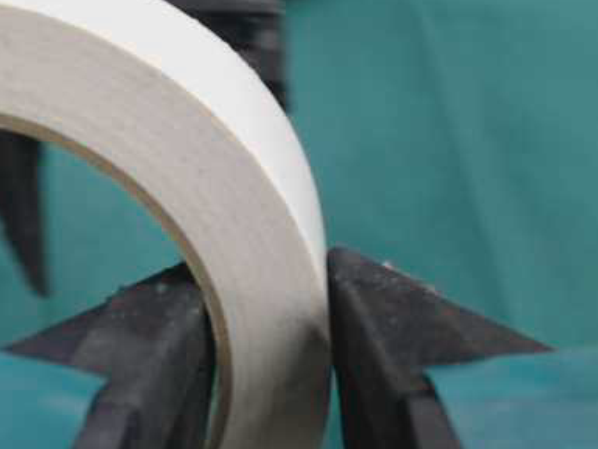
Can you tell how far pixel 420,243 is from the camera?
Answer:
54.9 cm.
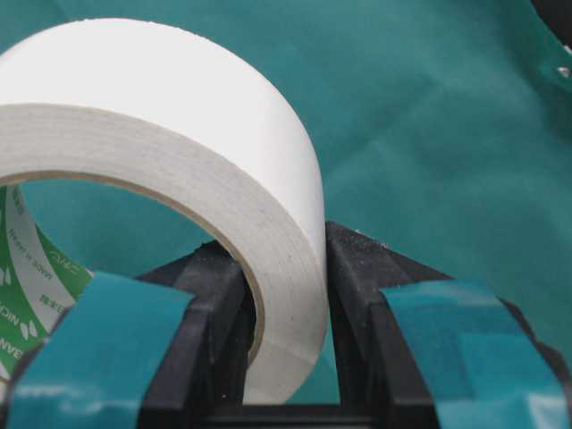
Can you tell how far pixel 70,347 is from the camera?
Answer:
7.4 cm.
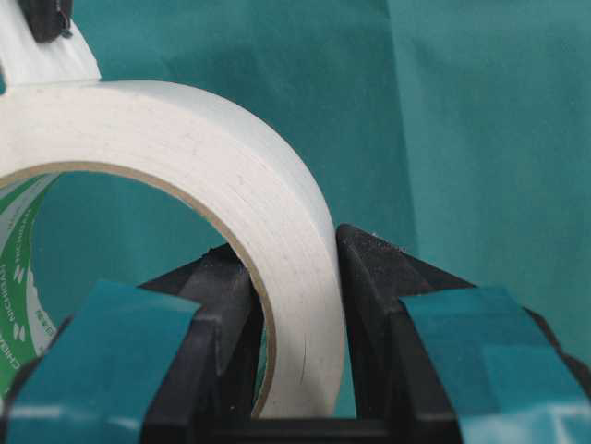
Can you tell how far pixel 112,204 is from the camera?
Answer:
32.1 cm.
